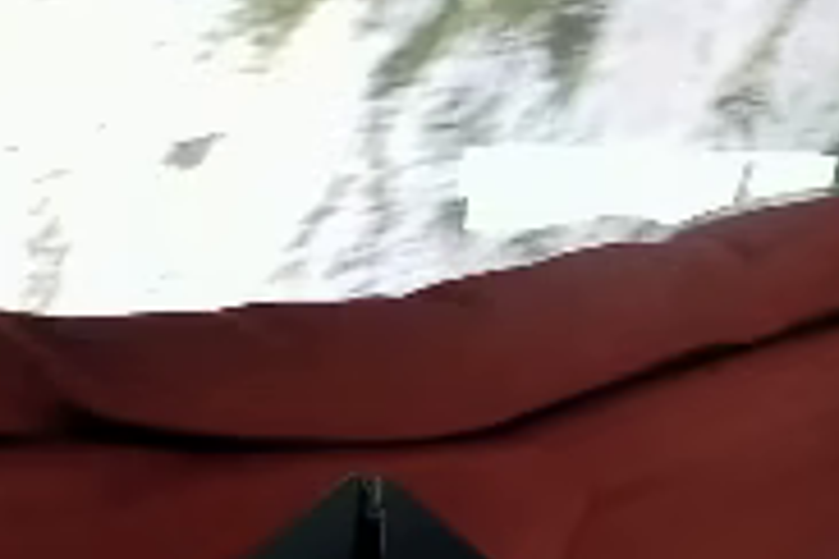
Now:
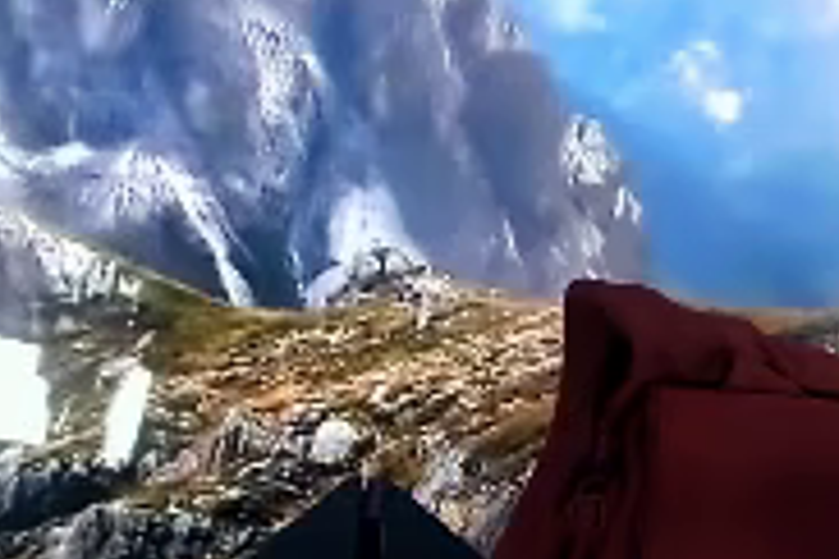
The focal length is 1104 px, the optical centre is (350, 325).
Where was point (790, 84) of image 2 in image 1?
out of view
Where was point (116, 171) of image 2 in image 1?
out of view
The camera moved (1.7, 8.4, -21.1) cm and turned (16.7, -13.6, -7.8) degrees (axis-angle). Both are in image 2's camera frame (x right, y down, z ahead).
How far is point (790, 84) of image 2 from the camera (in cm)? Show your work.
Same point in image 1: out of view, so can't triangulate
Depth by eye ≈ 54.5 cm
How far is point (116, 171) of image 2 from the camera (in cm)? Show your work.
Same point in image 1: out of view, so can't triangulate
Depth by eye ≈ 48.3 cm
